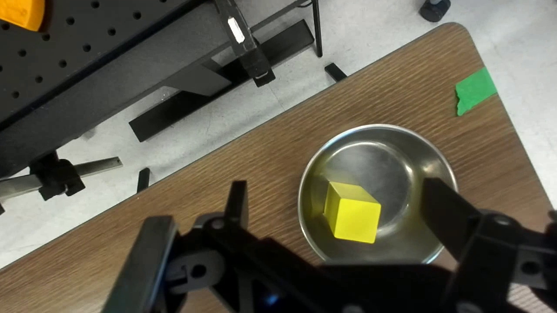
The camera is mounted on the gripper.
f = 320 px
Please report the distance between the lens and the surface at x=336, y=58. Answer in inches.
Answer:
36.9 in
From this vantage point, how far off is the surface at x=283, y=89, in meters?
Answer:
0.955 m
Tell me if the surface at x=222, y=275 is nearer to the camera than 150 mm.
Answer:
Yes
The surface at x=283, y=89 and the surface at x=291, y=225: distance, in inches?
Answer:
28.1 in
